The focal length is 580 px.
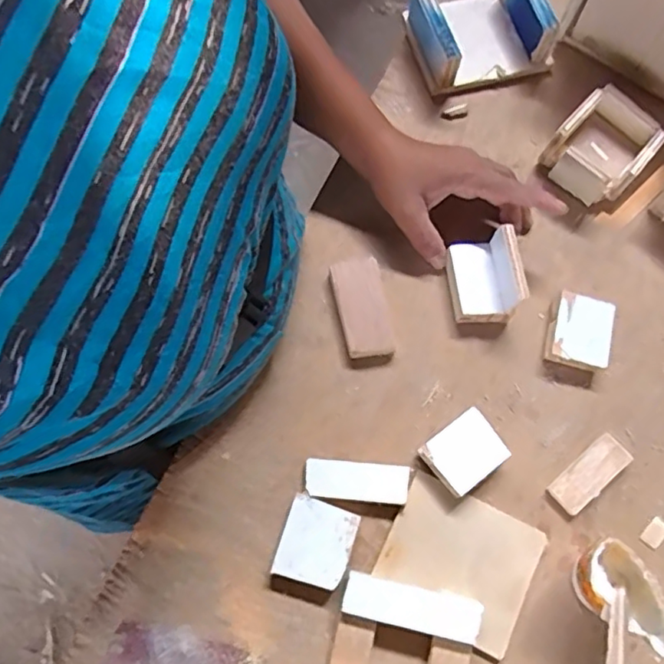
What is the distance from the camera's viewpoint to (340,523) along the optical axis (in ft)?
1.347

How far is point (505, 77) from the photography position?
21.15 inches

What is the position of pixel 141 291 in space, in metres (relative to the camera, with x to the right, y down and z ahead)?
(-0.084, -0.018, 0.257)

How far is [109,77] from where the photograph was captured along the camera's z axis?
0.221m

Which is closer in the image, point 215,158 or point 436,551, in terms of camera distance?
point 215,158

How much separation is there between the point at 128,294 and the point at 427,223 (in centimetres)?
27.7

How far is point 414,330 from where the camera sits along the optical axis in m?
0.471

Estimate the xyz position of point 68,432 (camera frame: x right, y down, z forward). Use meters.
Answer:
(-0.117, 0.044, 0.260)

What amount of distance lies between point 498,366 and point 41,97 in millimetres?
363

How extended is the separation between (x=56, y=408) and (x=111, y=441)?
5.3 cm

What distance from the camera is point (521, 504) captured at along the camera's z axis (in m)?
0.434

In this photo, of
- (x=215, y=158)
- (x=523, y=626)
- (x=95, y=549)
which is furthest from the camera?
(x=95, y=549)

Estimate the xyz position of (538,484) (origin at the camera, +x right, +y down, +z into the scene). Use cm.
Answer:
(15.4, 11.4, 43.5)

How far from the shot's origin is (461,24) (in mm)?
562

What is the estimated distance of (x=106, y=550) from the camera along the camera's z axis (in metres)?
1.161

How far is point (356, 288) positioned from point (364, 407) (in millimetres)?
94

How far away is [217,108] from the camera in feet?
0.887

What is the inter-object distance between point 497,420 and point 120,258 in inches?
12.32

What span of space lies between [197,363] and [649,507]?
0.349 metres

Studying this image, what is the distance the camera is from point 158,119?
24.5 centimetres

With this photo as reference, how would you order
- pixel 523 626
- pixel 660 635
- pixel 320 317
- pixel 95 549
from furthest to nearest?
pixel 95 549, pixel 320 317, pixel 523 626, pixel 660 635

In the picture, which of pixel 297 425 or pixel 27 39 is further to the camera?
pixel 297 425
